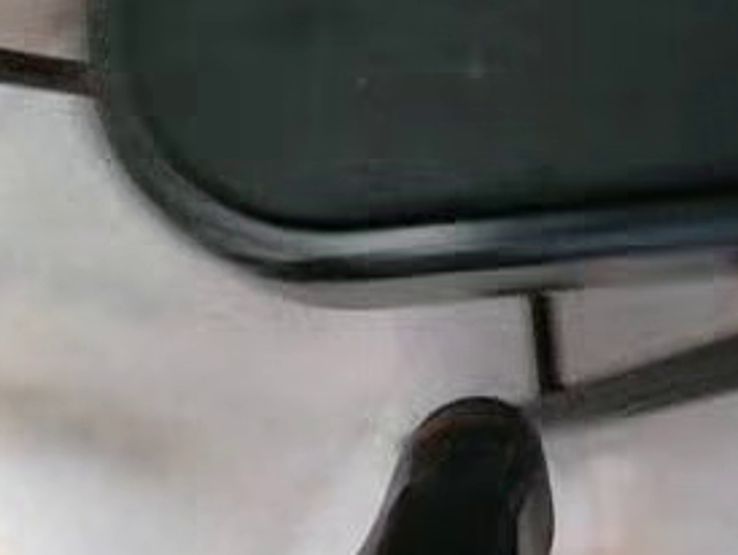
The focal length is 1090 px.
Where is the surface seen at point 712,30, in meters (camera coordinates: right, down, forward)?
(0.078, -0.056, 0.243)

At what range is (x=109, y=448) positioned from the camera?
69.9cm

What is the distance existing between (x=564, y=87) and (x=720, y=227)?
48 millimetres

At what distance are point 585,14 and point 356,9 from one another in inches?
2.12

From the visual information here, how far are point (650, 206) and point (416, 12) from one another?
7.1 centimetres

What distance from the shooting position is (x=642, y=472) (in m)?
0.623

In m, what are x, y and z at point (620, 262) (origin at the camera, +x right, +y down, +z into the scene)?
(0.059, -0.003, 0.252)

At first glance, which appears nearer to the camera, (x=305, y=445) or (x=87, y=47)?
(x=87, y=47)

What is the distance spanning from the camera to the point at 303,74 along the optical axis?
10.44 inches

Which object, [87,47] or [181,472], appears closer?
[87,47]

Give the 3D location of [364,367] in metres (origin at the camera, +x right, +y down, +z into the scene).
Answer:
(-0.001, 0.056, 0.666)

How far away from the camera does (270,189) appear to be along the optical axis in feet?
0.866

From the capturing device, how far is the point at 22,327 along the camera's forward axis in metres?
0.726

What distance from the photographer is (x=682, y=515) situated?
0.616 meters

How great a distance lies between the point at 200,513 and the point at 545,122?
48.6cm

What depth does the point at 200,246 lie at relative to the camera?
274 mm

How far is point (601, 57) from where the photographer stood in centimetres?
24.8

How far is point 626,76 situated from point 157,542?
518mm

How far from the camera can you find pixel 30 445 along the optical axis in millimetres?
713

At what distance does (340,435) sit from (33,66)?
28.1 centimetres
